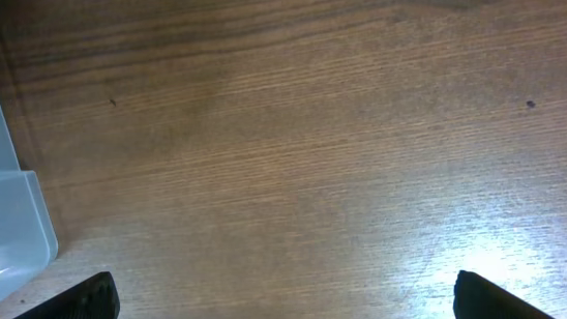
Q1. Find the distance between the spot at (x=427, y=103) and the camera. I need it in mm. Just the number.
A1. 228

Q2. What's the range from the camera to the spot at (x=150, y=305) (mm)? Just the number.
A2. 249

Q3. please estimate depth for the spot at (x=309, y=190)
I need it in mm. Just the number.
A3. 237

